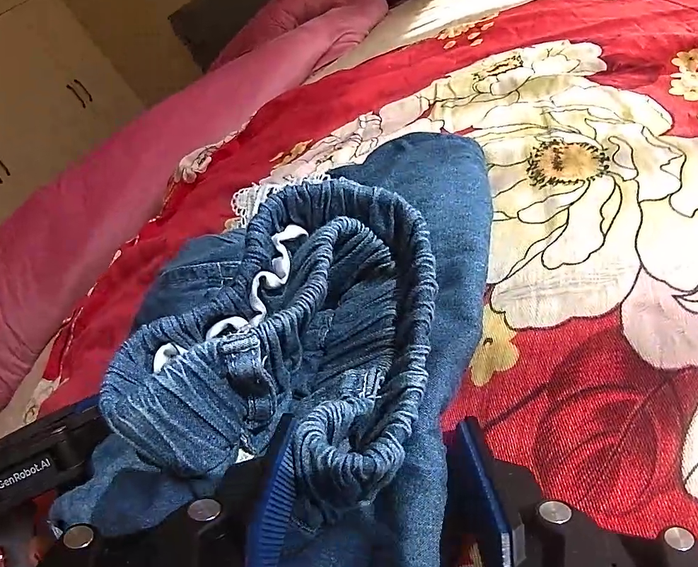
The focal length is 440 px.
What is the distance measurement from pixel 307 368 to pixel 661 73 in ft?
0.866

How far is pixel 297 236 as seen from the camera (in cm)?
13.9

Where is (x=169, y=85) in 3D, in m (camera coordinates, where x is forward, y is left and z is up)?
(2.537, 1.220, 1.351)

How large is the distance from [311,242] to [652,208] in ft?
0.408

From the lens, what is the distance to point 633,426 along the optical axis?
88mm

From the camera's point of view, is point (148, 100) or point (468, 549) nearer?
point (468, 549)

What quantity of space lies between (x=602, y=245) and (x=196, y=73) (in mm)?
2848

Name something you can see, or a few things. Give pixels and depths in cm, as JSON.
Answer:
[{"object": "elastic waistband", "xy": [324, 300], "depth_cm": 12.8}]

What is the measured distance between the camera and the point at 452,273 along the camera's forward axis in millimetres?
136

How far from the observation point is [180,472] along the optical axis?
0.107 m

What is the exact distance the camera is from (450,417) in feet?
0.400

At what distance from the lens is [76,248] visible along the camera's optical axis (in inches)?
24.63

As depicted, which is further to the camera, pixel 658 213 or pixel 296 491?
pixel 658 213

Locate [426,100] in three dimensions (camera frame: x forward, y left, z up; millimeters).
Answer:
(312, -58, 143)

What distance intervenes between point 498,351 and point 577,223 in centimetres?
6.3

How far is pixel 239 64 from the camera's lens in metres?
0.797

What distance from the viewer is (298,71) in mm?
841

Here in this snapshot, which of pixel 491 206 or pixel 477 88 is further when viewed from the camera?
pixel 477 88
